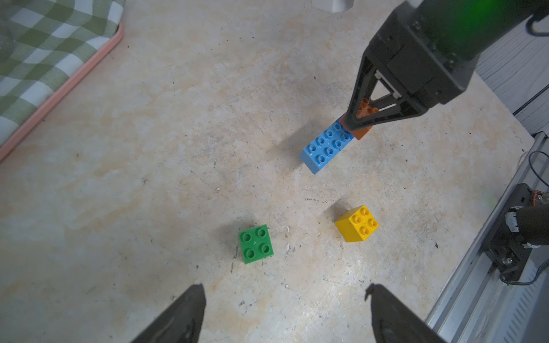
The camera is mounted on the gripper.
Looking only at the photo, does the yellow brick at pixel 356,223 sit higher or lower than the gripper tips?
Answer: Higher
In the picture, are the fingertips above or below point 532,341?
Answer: Above
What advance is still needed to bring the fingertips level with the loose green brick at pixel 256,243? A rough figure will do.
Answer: Approximately 4 inches
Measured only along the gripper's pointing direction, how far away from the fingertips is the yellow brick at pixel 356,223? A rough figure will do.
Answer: Approximately 5 inches
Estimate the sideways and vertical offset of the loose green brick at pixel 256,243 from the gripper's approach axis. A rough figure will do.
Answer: Left by 1 inch / down by 2 inches
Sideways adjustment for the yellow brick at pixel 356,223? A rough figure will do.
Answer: Right by 4 inches
